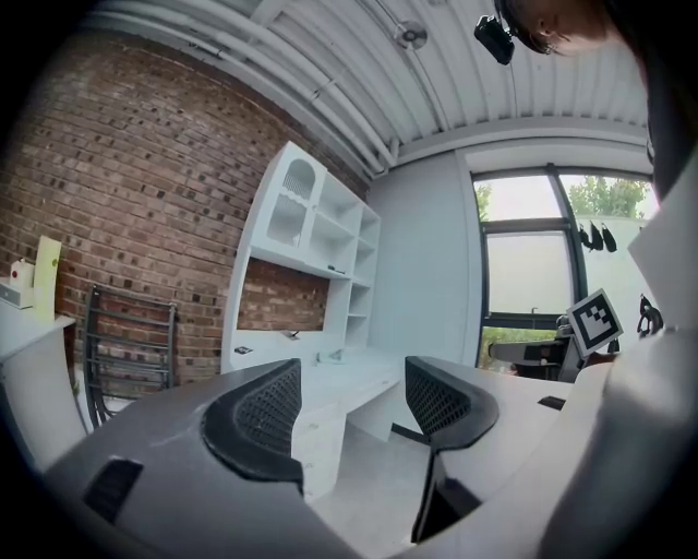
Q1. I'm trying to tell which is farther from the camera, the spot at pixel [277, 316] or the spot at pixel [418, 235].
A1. spot at pixel [418, 235]

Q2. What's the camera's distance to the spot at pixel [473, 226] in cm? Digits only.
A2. 111.6

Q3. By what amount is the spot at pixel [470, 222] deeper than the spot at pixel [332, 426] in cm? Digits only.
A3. 58.9

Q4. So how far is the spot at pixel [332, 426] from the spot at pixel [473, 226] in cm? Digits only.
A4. 157.5

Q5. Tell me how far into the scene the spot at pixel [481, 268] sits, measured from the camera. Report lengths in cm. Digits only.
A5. 103.6

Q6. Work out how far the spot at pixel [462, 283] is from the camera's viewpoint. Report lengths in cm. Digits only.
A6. 109.7

